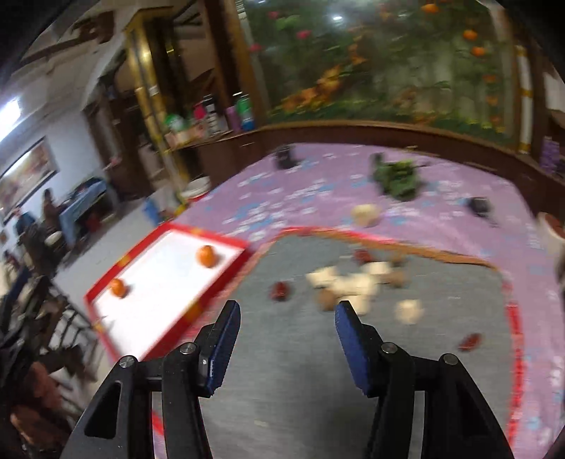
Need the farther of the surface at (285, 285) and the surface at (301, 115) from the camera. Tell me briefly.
The surface at (301, 115).

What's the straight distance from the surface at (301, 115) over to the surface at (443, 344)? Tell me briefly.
It comes to 59.5 inches.

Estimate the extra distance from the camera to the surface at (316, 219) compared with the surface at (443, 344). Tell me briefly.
About 8.2 inches further away.

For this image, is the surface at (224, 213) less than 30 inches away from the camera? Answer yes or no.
Yes.

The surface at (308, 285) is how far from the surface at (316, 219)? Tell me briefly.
My estimate is 5.9 inches.

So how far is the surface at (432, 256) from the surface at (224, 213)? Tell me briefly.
Roughly 16.1 inches in a straight line.

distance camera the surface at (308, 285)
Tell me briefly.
10.6 inches.

